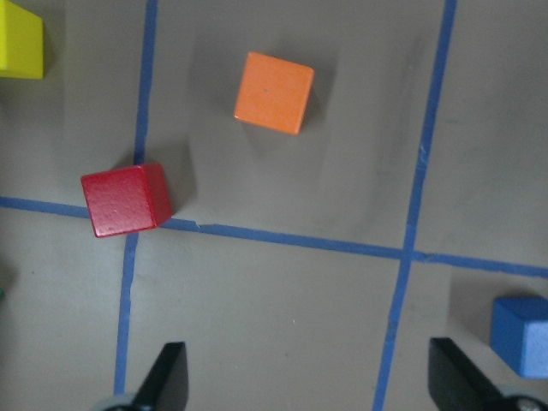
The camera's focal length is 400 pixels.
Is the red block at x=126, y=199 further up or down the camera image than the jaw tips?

up

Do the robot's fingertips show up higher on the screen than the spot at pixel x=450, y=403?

yes

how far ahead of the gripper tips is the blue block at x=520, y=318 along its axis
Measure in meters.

0.157 m

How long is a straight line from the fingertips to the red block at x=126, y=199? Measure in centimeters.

19.7 cm

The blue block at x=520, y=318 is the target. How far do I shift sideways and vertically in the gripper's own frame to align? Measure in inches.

right by 7.4 in, down by 1.9 in

